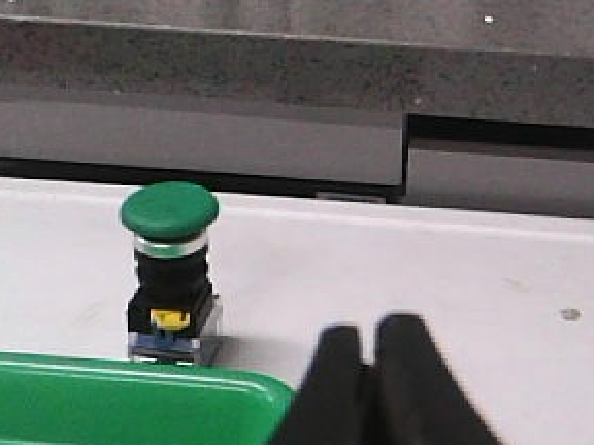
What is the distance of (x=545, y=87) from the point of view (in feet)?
1.660

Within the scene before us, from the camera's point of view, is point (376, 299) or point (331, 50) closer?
point (376, 299)

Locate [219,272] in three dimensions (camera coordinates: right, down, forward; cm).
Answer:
(-3.8, 2.4, 50.5)

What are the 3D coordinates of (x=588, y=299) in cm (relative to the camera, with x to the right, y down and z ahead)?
(13.8, 3.7, 48.0)

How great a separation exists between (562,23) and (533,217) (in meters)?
0.107

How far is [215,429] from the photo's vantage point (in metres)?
0.388

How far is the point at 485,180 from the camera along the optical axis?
0.553 m

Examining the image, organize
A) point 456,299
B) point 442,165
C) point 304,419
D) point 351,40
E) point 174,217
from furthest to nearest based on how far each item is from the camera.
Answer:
1. point 442,165
2. point 351,40
3. point 456,299
4. point 174,217
5. point 304,419

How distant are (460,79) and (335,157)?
90 mm

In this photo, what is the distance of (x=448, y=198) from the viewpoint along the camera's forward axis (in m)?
0.563

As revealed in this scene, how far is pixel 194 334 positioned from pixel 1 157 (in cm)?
24.3

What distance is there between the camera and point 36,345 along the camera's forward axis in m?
0.455

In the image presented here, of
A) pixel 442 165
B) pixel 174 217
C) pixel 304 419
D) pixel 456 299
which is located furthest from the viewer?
pixel 442 165

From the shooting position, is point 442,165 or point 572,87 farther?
point 442,165

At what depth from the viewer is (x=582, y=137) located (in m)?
0.537

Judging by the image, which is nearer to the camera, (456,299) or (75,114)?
(456,299)

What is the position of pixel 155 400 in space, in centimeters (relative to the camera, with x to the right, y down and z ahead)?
(-5.2, 6.5, 39.0)

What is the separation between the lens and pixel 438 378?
0.323 feet

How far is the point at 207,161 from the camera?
579mm

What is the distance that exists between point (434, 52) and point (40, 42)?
20.8 cm

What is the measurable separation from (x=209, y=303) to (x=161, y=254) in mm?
37

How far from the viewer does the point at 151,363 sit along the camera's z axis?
39.6 cm

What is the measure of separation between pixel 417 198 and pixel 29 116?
223 mm
